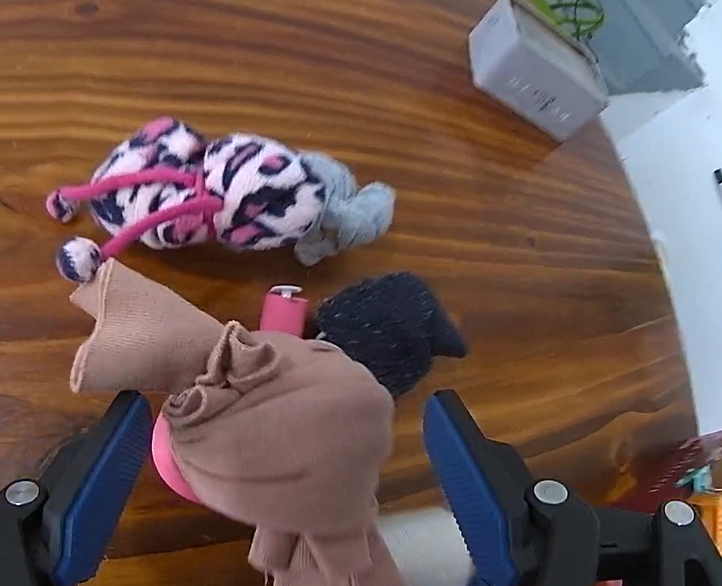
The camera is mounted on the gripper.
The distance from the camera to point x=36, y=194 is 6.5 inches.
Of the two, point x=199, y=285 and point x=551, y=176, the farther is point x=551, y=176.
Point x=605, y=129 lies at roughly 17.6 inches from the camera.
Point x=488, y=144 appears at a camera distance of 12.5 inches.
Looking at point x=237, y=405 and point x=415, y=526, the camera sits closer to point x=237, y=405.
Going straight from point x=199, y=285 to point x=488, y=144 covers 9.0 inches.
